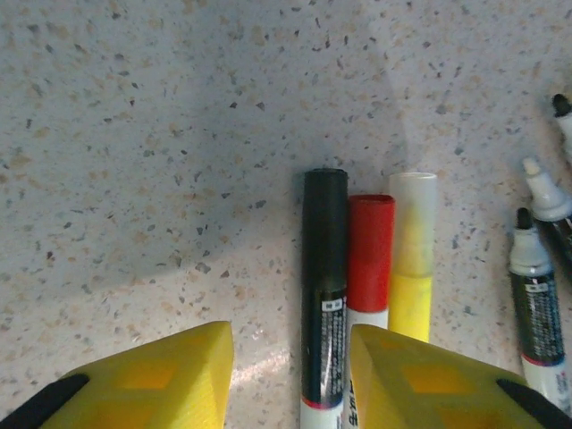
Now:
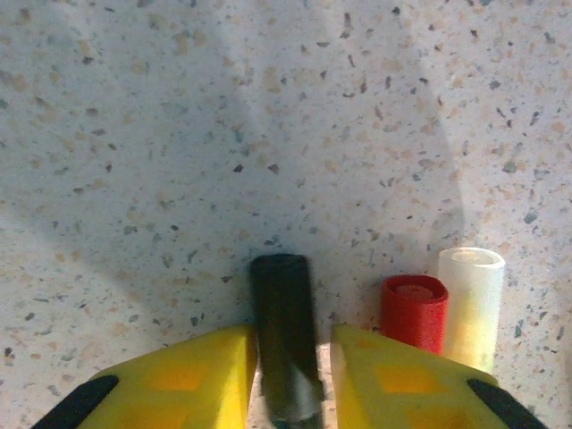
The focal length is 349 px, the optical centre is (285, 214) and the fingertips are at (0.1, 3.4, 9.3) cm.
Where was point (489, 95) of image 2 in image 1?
[422, 52]
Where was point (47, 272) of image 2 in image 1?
[82, 187]
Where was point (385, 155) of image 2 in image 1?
[346, 97]
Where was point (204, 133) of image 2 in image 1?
[206, 76]
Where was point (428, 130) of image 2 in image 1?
[378, 79]
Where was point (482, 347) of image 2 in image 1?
[427, 257]
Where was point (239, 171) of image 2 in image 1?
[234, 107]
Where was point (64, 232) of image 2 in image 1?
[96, 154]
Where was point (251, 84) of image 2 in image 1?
[242, 39]
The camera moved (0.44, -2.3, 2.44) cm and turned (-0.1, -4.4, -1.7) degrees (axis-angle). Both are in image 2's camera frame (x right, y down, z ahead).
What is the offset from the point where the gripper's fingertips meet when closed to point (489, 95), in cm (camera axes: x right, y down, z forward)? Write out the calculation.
Same point in image 1: (422, 52)
Lens distortion: small
Corrected for the turn = (422, 52) rotated by (0.1, 4.4, 1.7) degrees = (459, 50)
Disparity in y = 50 − 95 = -45 px
Pixels from centre = 50 − 214 = -164 px
Depth = (focal length × move down − pixels from centre × move ahead) ÷ disparity = (349 × (-2.3) − (-164) × 2.44) ÷ (-45) = (-802.7 − (-400.16)) ÷ (-45) = -402.54 ÷ (-45) = 8.9 cm
Right of the camera = (x − centre x) × depth ÷ focal length = (489 − 285) × 8.9 ÷ 349 = 5.2 cm
Down from the camera = (y − centre y) × depth ÷ focal length = (95 − 214) × 8.9 ÷ 349 = -3.0 cm
Offset = (right, down, depth) − fingertips = (5.2, -3.0, 8.9) − (0.1, 3.4, 9.3) = (5.1, -6.4, -0.4) cm
Between the fingers? no
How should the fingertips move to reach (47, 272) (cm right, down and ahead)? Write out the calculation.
Same point in image 1: (82, 187)
Lens distortion: small
Corrected for the turn = (82, 187) rotated by (0.1, 4.4, 1.7) degrees = (117, 182)
Disparity in y = 182 − 272 = -90 px
Pixels from centre = 182 − 214 = -32 px
Depth = (focal length × move down − pixels from centre × move ahead) ÷ disparity = (349 × (-2.3) − (-32) × 2.44) ÷ (-90) = (-802.7 − (-78.08)) ÷ (-90) = -724.62 ÷ (-90) = 8.1 cm
Right of the camera = (x − centre x) × depth ÷ focal length = (47 − 285) × 8.1 ÷ 349 = -5.5 cm
Down from the camera = (y − centre y) × depth ÷ focal length = (272 − 214) × 8.1 ÷ 349 = 1.3 cm
Offset = (right, down, depth) − fingertips = (-5.5, 1.3, 8.1) − (0.1, 3.4, 9.3) = (-5.6, -2.1, -1.2) cm
Between the fingers? no
